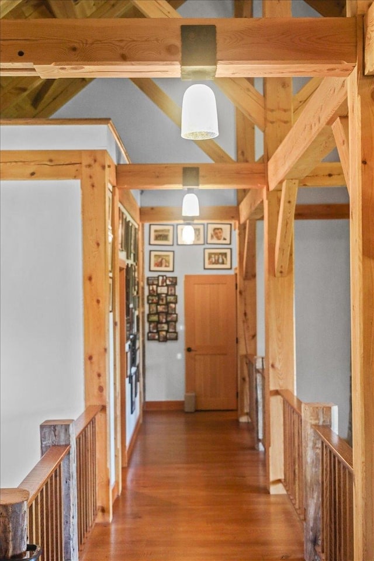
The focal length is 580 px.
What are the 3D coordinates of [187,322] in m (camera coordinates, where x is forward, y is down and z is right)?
(8.85, 0.65, 0.00)

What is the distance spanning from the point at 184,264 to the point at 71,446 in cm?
603

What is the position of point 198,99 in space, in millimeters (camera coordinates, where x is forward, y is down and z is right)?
(2578, -808, 54)

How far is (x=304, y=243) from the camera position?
22.5 ft

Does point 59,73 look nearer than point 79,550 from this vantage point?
Yes

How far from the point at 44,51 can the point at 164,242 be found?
6.53 metres

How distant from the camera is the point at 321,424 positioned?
10.9 feet

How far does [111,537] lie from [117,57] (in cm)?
318

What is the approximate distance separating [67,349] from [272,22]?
9.03ft

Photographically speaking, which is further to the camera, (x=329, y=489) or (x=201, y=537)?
(x=201, y=537)

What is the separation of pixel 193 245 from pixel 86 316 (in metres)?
4.80

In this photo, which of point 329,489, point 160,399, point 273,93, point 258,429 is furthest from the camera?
point 160,399

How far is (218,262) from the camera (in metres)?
8.88

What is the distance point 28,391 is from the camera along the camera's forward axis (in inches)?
169

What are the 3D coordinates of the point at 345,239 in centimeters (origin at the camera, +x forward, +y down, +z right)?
(682, -49, 187)

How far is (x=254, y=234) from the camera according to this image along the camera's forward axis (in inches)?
277

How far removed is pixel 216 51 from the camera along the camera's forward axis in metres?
2.36

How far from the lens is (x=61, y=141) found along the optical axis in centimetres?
427

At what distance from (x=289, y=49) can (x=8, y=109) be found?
17.2 ft

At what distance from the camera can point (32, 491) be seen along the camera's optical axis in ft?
7.40

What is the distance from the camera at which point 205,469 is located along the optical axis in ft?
18.5

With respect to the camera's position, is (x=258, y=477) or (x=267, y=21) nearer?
(x=267, y=21)

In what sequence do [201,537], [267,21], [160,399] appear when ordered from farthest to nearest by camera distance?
[160,399] > [201,537] > [267,21]
